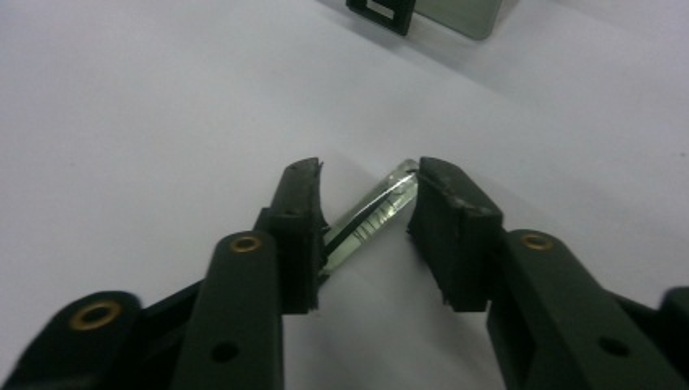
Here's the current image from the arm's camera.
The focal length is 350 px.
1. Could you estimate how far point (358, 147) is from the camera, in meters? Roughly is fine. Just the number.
0.12
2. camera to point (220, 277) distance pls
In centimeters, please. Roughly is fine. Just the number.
6
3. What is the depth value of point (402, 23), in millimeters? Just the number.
126
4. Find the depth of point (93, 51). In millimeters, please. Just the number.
156
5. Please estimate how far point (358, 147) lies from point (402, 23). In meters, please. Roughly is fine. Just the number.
0.05
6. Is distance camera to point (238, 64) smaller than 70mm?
no
